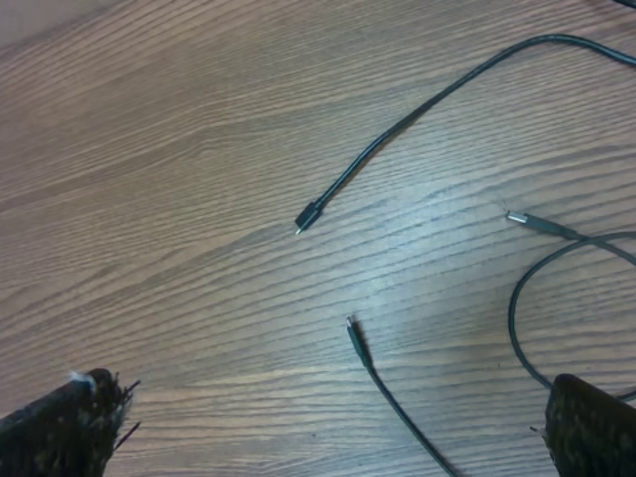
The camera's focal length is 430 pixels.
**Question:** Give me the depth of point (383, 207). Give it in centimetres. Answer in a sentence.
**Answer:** In camera coordinates, point (383, 207) has a depth of 34.3cm.

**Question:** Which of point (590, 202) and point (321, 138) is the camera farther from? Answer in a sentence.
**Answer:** When point (590, 202) and point (321, 138) are compared by camera distance, the farther is point (321, 138).

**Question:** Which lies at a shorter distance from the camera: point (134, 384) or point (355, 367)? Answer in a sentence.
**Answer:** Of point (134, 384) and point (355, 367), nearest the camera position is point (355, 367).

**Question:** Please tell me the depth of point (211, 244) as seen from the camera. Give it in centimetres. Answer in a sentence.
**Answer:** Looking through the camera, point (211, 244) is about 38.7cm away.

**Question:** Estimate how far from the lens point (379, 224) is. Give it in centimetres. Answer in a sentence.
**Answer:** In camera coordinates, point (379, 224) has a depth of 34.3cm.

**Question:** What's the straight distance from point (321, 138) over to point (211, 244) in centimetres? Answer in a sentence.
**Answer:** The segment joining point (321, 138) and point (211, 244) has a length of 13.4cm.

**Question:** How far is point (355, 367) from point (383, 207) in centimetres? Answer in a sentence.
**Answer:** Point (355, 367) and point (383, 207) are 13.0cm apart.

